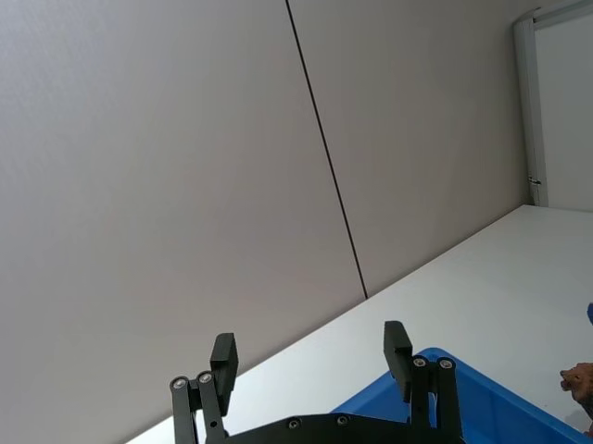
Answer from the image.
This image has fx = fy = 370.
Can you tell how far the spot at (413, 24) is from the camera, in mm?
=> About 566 millimeters from the camera.
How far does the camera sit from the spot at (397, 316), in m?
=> The camera is 0.533 meters from the spot at (397, 316).
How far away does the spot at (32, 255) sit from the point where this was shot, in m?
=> 0.386 meters from the camera.
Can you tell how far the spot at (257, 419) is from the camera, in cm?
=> Around 42.7 centimeters.
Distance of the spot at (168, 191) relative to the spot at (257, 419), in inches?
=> Close to 11.4 inches.
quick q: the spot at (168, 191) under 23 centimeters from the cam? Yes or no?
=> no
